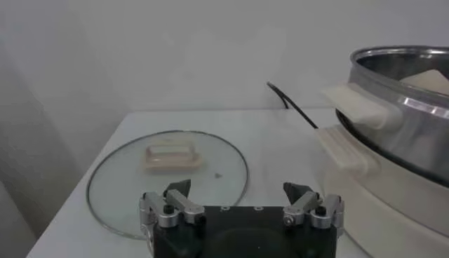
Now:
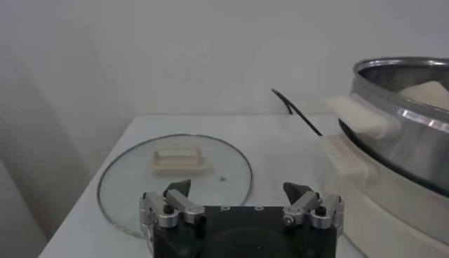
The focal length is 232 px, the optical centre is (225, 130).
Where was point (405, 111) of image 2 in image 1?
[406, 98]
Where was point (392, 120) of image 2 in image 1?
[393, 108]
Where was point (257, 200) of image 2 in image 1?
[254, 197]
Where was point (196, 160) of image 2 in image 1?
[189, 157]
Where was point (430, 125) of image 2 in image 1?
[433, 112]
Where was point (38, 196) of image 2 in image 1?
[30, 197]
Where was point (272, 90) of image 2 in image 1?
[267, 83]
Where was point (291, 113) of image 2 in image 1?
[287, 107]
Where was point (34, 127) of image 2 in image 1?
[22, 126]
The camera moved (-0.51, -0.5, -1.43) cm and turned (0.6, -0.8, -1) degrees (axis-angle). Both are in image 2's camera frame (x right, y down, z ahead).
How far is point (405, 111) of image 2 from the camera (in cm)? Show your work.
Same point in image 1: (406, 98)
Lens distortion: small
With the camera's turn undone = (406, 98) rotated by (-0.6, 0.8, 1) degrees = (412, 103)
Parallax in y = 103 - 111 = -8 px, too small to triangulate
Depth by eye ≈ 22.8 cm
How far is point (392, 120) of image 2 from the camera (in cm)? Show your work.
Same point in image 1: (393, 108)
Lens distortion: small
With the camera's turn undone = (393, 108) rotated by (-0.6, 0.8, 1) degrees = (398, 113)
Parallax in y = 113 - 120 = -7 px, too small to triangulate
Depth by eye ≈ 23.5 cm
